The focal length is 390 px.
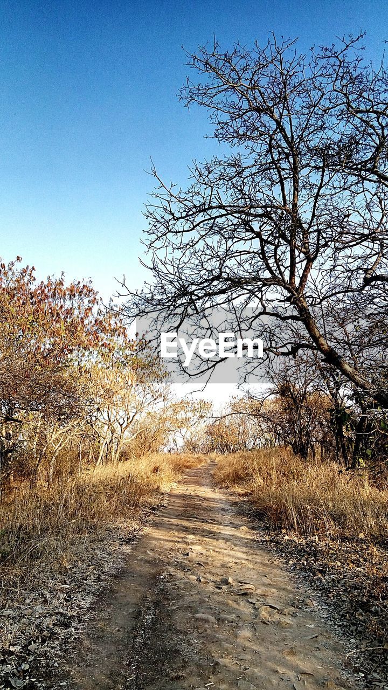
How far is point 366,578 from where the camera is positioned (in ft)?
13.5

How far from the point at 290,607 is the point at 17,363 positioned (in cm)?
507

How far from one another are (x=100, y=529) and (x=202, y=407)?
22405mm

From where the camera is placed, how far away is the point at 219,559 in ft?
17.7

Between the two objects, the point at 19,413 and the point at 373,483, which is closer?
the point at 373,483

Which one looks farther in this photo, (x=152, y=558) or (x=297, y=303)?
(x=152, y=558)

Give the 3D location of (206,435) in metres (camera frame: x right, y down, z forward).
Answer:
(1.27, 9.05, 39.12)

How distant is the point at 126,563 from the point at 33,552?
121cm

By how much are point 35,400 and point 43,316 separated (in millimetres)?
4843

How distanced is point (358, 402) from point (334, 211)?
219cm

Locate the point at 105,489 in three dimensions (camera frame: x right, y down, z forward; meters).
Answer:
(-2.01, 3.27, 8.85)

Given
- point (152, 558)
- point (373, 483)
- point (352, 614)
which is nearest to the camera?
point (352, 614)

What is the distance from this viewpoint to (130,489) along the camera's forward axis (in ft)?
30.8

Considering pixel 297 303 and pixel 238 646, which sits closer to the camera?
pixel 238 646

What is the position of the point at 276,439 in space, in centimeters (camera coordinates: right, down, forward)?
(282, 325, 1341)

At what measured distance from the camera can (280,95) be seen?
468 centimetres

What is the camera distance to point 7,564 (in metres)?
4.51

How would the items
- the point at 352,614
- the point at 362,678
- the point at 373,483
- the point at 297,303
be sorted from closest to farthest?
1. the point at 362,678
2. the point at 352,614
3. the point at 297,303
4. the point at 373,483

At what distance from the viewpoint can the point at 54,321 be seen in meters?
11.3

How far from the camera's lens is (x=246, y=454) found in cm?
1605

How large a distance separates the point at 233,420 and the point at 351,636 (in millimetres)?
27465

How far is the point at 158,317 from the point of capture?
16.0ft

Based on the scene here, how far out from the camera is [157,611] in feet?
12.7
